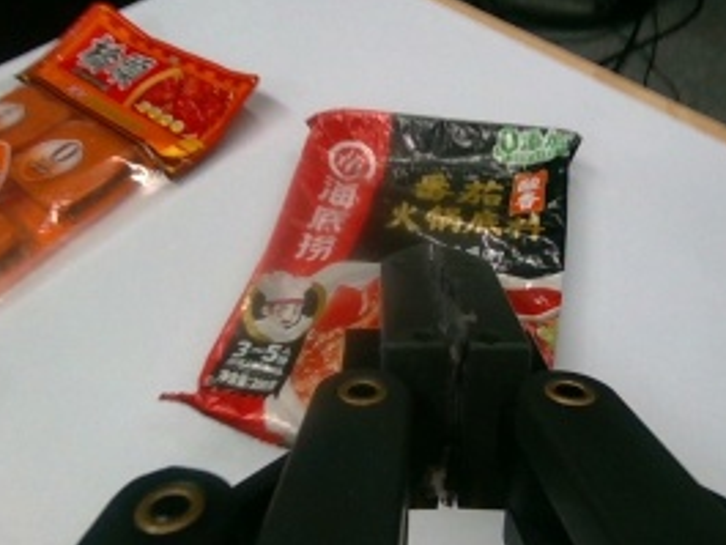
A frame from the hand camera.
1. Please estimate how far the spot at pixel (45, 17) lies from the spot at pixel (45, 379). In inches, please. Roughly is fine. Return JSON.
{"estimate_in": 23}
2. How far is the spot at pixel (299, 516) located from the spot at pixel (9, 149)? In inches, please. Roughly is fine. Return JSON.
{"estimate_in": 15}
3. how far the spot at pixel (130, 362) from the spot at pixel (595, 319)
In inches, please. Roughly is fine. Return JSON.
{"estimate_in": 9}
4. Farther one, the spot at pixel (130, 362) or the spot at pixel (9, 149)? Return JSON.
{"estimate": "spot at pixel (9, 149)"}
